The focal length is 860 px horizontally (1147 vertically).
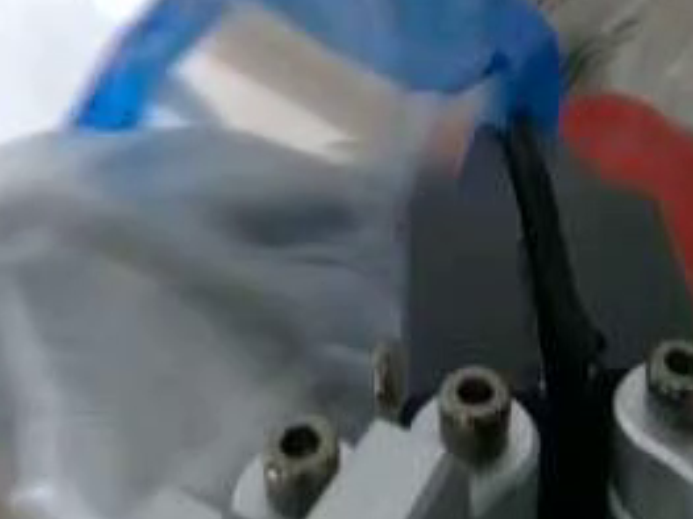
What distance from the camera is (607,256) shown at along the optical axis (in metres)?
0.107

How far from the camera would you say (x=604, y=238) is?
0.110 m

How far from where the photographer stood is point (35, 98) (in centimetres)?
60.3

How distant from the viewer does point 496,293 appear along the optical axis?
10.4 centimetres

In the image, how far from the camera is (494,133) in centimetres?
13.8

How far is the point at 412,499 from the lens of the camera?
0.075 m
